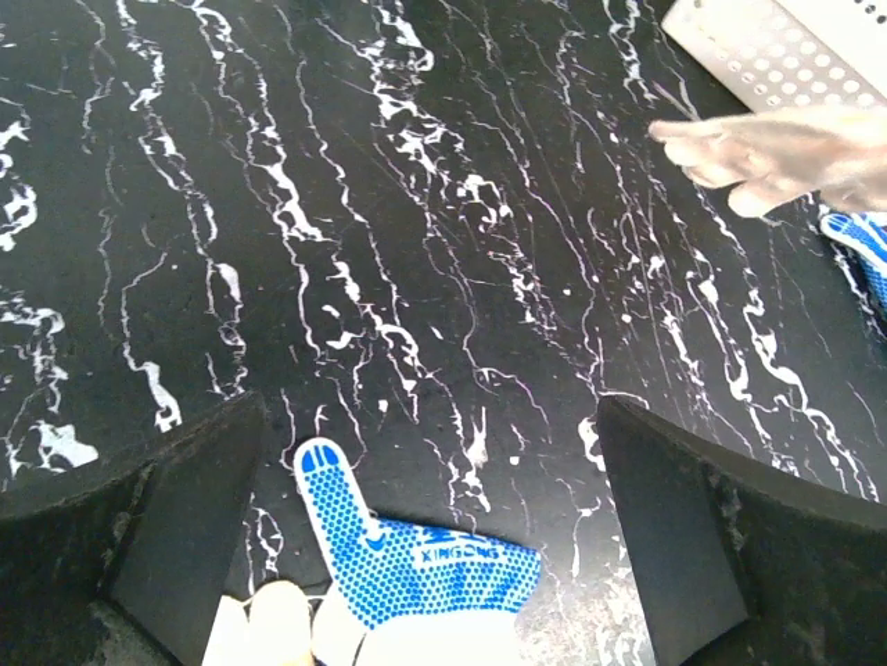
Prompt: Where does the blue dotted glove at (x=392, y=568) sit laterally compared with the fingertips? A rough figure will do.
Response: Measured left/right from the fingertips, the blue dotted glove at (x=392, y=568) sits 2 centimeters left.

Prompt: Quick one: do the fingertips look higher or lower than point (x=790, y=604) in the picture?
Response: The fingertips are higher in the picture.

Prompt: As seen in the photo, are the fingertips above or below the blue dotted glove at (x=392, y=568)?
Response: The fingertips appear above the blue dotted glove at (x=392, y=568) in the photo.

